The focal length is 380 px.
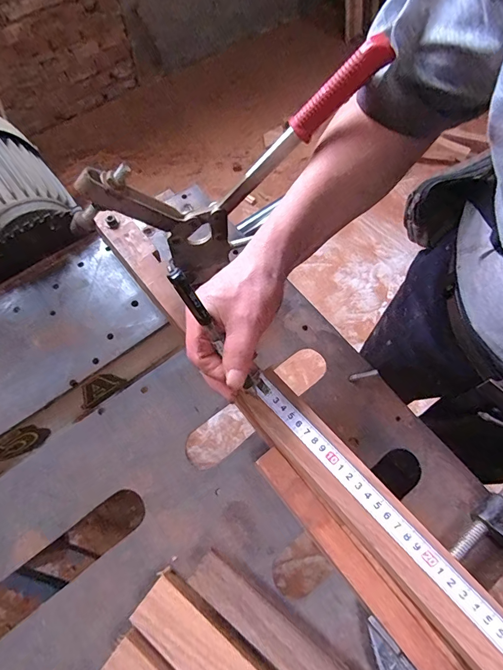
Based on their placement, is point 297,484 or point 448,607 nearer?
point 448,607

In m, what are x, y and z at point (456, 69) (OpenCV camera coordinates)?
(0.160, -0.208, 0.297)

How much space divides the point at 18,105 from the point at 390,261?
1.60 metres

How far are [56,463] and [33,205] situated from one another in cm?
37.6

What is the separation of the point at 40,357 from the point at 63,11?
1.55 meters

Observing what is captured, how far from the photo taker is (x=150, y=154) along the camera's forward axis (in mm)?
1664

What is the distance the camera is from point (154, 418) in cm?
42.0

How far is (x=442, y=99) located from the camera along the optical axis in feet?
1.07

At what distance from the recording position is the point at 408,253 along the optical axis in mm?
1449

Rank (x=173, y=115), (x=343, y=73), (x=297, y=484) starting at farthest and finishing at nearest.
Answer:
1. (x=173, y=115)
2. (x=297, y=484)
3. (x=343, y=73)

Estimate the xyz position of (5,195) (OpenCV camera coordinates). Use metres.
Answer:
(-0.352, -0.200, 0.545)

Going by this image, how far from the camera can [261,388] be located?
360 millimetres

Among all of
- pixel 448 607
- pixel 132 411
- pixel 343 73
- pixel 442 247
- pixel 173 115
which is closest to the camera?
pixel 448 607

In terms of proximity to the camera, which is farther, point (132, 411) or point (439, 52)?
point (132, 411)

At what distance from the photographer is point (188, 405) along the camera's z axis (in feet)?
1.40

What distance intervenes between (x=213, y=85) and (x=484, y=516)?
213.5 cm

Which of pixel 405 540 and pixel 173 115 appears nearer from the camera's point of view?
pixel 405 540

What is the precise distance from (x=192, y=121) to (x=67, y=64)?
22.28 inches

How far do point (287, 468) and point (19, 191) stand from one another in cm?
53.6

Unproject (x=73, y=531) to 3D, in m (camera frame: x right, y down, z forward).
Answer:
(-0.175, 0.193, 0.375)

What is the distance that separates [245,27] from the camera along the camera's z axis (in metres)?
1.83

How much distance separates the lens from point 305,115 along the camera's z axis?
332 millimetres

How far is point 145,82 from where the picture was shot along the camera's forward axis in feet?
5.71
